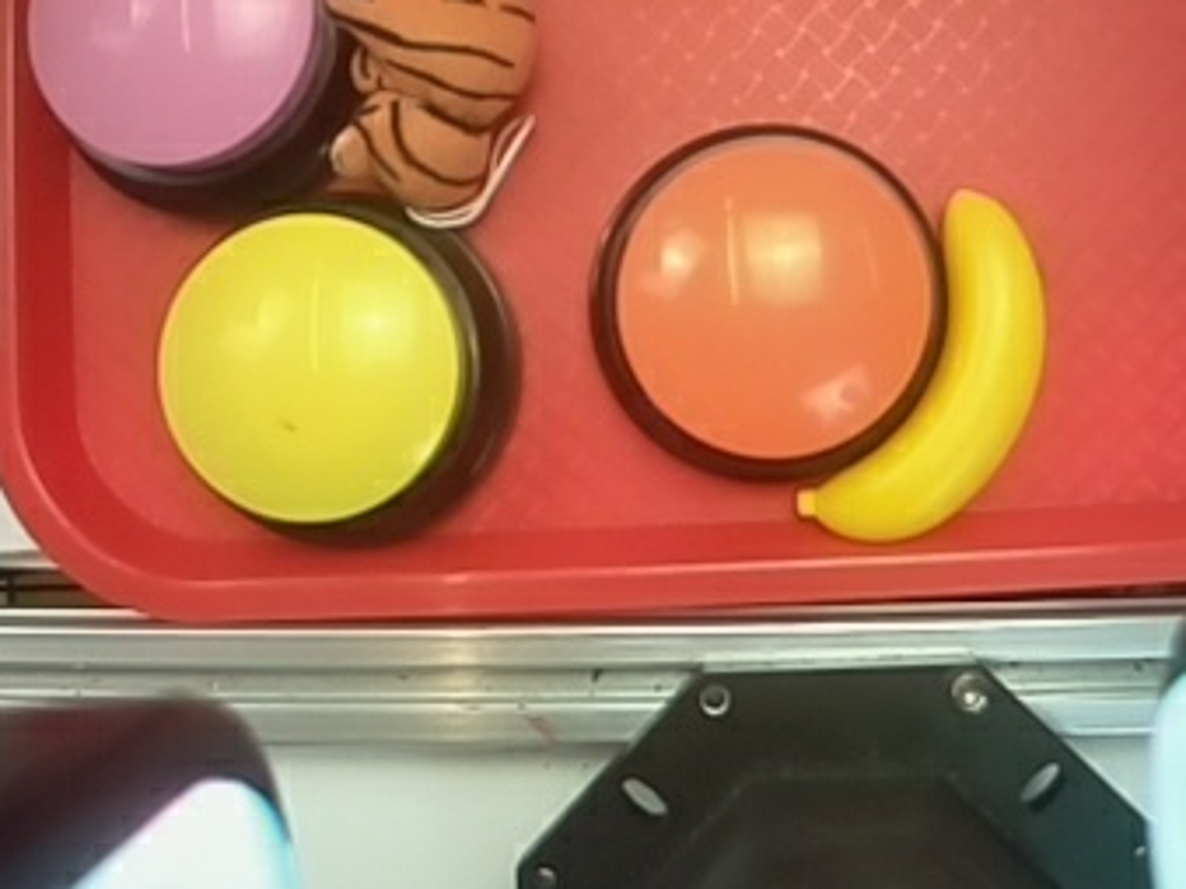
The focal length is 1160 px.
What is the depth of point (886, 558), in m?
0.277
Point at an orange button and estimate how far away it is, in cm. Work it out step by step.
Pixel: (767, 295)
Edge pixels: (748, 478), (789, 127)
Size in pixels = √((789 - 748)² + (478 - 127)²) = 353 px
Real size ≈ 8.1 cm
Distance = focal length × real size / size in pixels = 1160 × 8.1 / 353 = 26.6 cm
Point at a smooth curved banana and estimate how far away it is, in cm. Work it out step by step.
Pixel: (956, 383)
Edge pixels: (871, 540), (1025, 238)
Size in pixels = √((1025 - 871)² + (540 - 238)²) = 339 px
Real size ≈ 8.2 cm
Distance = focal length × real size / size in pixels = 1160 × 8.2 / 339 = 28.1 cm
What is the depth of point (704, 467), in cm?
27.6
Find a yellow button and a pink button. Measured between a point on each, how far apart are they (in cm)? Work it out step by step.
Yellow button: pixel (320, 369), depth ≈ 25.2 cm
Pink button: pixel (190, 29), depth ≈ 25.7 cm
Offset across the image ≈ 8.3 cm
Depth offset = 25.7 - 25.2 = 0.5 cm
Total distance = √(offset across the image² + depth offset²) = √(8.3² + 0.5²) = 8.3 cm
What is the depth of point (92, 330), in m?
0.285
